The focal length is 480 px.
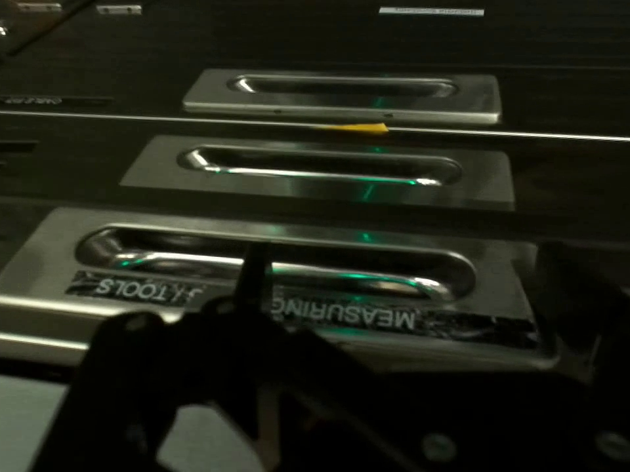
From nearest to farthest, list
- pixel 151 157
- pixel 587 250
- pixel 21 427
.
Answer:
pixel 21 427
pixel 587 250
pixel 151 157

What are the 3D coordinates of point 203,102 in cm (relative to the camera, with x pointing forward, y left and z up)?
(33.0, 7.7, 9.1)

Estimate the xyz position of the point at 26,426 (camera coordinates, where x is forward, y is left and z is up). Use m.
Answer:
(0.156, 0.093, -0.062)

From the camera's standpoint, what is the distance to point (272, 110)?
1.049 feet

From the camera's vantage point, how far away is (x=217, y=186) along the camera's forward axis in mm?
256

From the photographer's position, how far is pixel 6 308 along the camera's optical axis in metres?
0.194

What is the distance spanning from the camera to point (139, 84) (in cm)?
36.1

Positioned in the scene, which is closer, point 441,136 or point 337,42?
point 441,136

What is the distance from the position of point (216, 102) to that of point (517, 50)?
0.774 feet

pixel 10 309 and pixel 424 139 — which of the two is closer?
pixel 10 309

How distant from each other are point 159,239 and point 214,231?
0.026 meters

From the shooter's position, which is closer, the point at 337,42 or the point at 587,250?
the point at 587,250

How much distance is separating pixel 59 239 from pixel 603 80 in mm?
349

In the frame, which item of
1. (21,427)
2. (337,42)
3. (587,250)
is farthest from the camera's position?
(337,42)

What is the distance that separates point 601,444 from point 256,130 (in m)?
0.263

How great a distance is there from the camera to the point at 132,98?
0.344m

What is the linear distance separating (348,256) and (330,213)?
3.4 centimetres

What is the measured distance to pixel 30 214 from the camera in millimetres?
243

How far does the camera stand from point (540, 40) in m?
0.389

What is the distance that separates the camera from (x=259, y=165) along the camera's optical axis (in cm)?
27.3

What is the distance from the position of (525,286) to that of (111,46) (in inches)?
15.79

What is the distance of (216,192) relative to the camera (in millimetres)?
252

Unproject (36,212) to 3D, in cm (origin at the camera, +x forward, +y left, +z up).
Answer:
(24.5, 14.1, 1.2)
